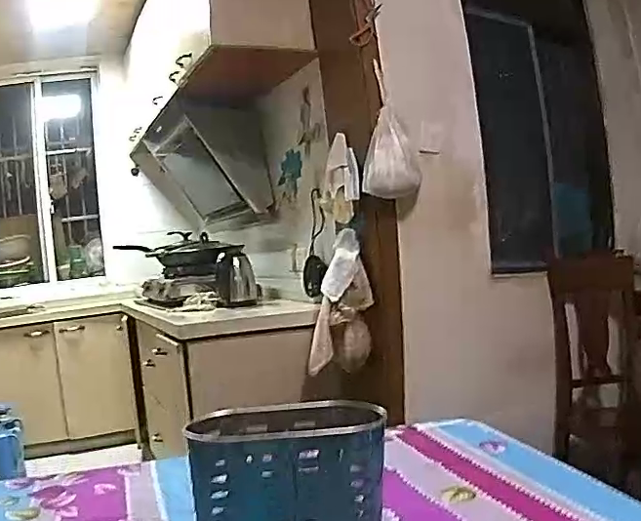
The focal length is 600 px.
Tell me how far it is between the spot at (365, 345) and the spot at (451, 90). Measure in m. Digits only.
0.857

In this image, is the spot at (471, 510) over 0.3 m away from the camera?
yes

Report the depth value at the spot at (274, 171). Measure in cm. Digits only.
249.8

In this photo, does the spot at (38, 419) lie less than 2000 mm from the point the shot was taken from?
no

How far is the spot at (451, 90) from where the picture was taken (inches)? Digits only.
72.6

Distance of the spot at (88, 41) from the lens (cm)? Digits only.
321.8

